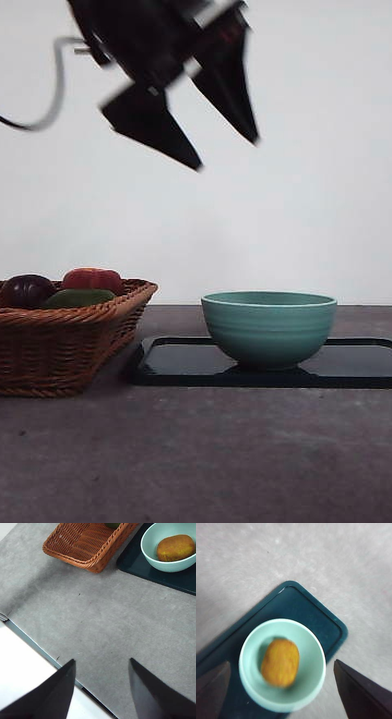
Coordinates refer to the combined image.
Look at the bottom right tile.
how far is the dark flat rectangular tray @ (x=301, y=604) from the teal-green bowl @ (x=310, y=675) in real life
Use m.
0.142

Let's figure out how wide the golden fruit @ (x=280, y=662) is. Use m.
0.053

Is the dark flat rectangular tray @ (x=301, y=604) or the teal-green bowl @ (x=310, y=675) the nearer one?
teal-green bowl

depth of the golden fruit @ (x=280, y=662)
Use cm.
26.6

